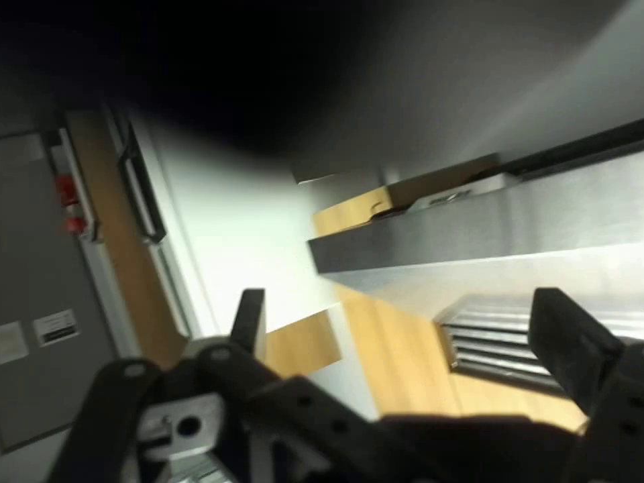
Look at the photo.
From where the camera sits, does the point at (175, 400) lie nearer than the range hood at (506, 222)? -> yes
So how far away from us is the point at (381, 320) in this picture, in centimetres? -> 120.9
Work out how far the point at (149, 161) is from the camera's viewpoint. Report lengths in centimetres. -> 138.0
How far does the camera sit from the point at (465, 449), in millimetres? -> 89
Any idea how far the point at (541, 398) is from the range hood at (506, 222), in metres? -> 0.413
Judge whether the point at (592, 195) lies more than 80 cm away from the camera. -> no
